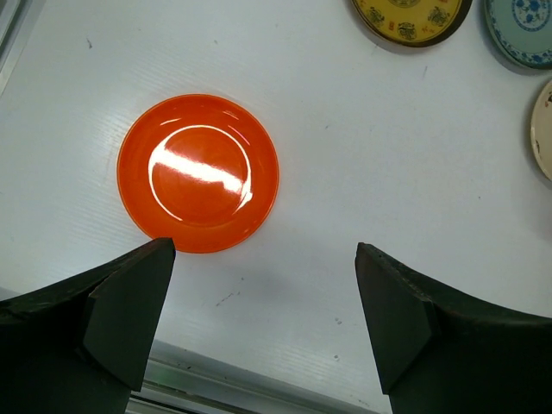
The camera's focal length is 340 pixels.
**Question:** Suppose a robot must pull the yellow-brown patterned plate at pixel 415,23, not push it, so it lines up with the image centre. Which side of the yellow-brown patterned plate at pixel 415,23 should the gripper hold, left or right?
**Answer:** left

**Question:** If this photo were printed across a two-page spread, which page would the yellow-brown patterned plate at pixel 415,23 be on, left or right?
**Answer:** right

